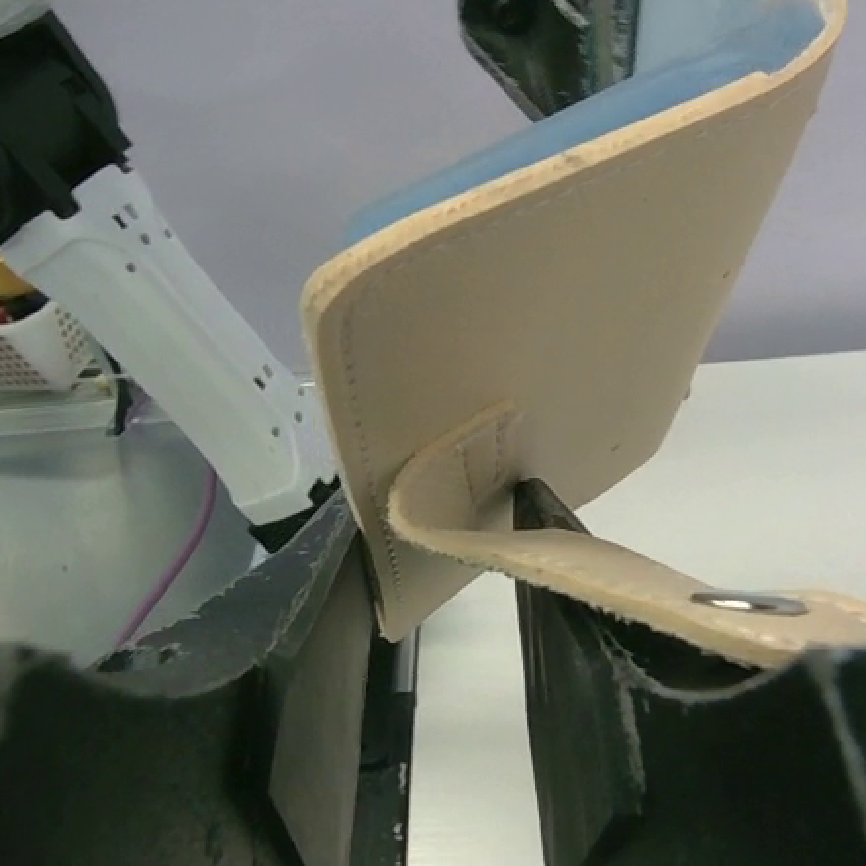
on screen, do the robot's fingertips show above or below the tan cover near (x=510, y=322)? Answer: below
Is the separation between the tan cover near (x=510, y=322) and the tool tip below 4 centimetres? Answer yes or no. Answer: no
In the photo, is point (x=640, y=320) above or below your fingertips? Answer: above
